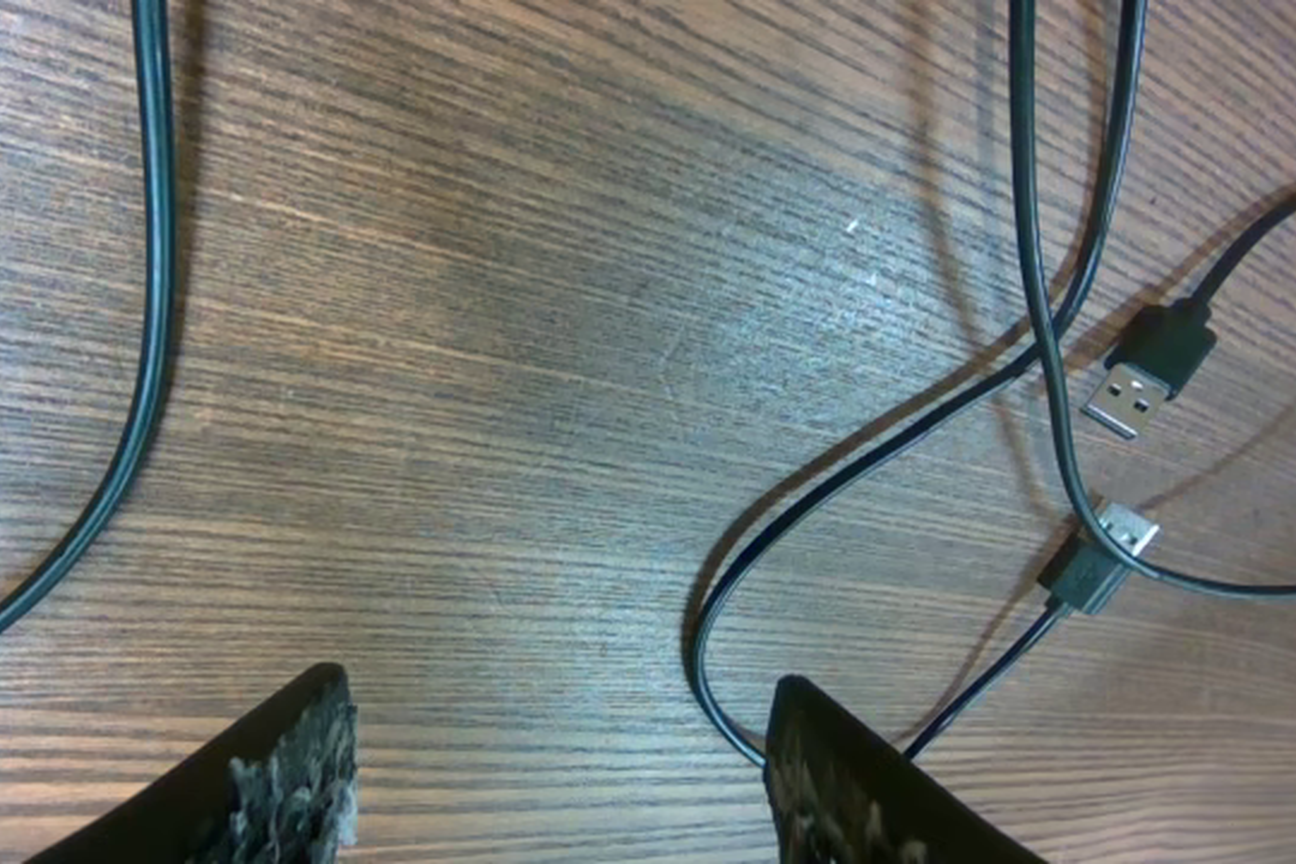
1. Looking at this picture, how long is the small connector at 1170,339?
~1.3 inches.
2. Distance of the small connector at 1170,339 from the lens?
~6.7 inches.
